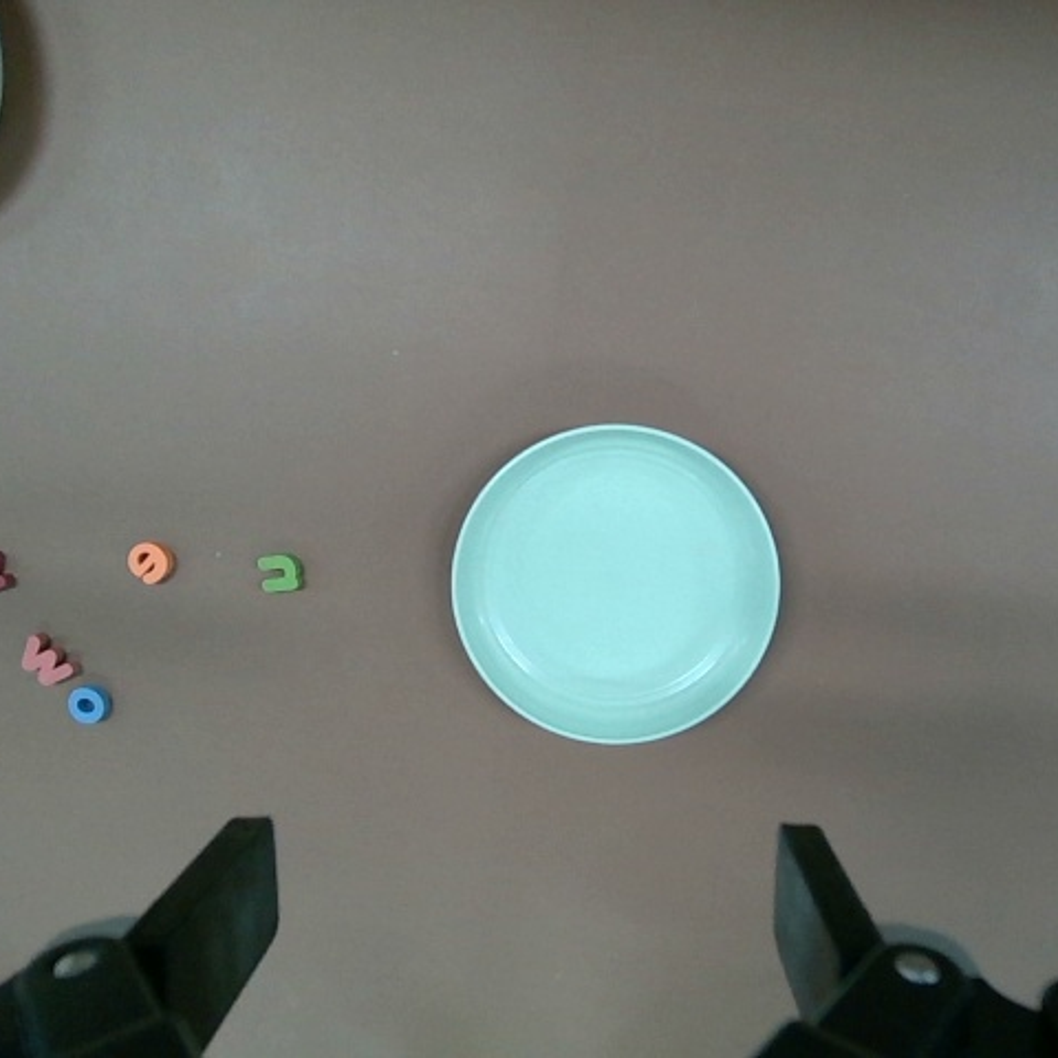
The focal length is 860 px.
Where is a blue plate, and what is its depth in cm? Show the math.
Pixel: (616, 563)
Edges: (452, 584), (779, 584)
Size in pixels = 779 - 452 = 327 px
True size ~ 19.8 cm
Distance = focal length * true size / size in pixels = 860 * 19.8 / 327 = 52.1 cm
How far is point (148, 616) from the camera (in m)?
0.559
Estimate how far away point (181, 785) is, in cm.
58.1
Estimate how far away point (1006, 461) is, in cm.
51.4
